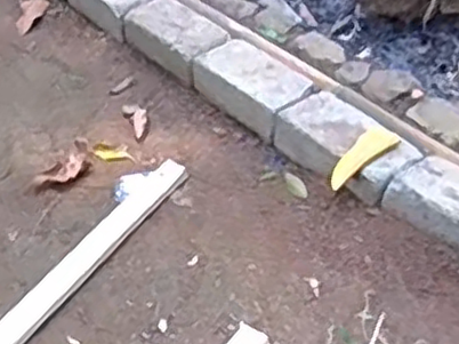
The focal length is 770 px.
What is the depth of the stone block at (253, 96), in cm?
129.9
